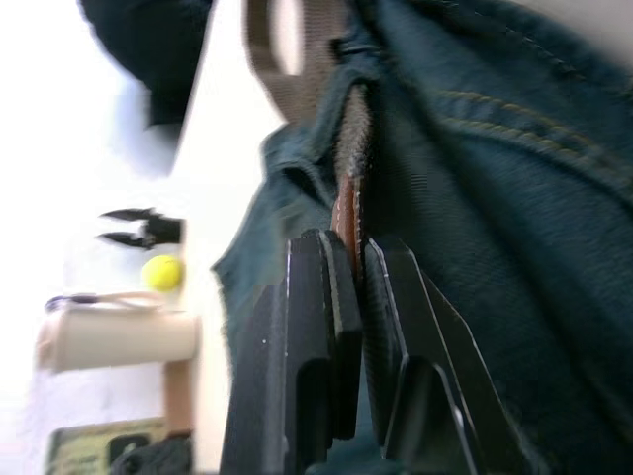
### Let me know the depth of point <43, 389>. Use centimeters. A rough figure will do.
55 cm.

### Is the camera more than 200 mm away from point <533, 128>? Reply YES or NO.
NO.

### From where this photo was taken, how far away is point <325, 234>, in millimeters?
85 mm.

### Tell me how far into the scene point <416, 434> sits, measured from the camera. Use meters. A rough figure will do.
0.06 m.

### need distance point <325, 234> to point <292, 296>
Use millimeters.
22 mm.

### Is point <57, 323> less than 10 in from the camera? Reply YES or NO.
NO.

